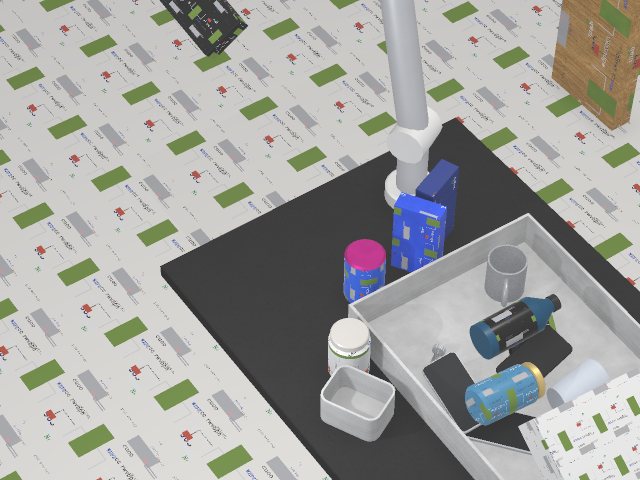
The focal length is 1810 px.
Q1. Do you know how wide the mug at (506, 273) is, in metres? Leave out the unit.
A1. 0.07

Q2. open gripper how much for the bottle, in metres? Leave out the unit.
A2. 0.07

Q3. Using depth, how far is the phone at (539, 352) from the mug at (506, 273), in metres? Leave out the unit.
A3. 0.22

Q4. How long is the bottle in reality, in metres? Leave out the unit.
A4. 0.17

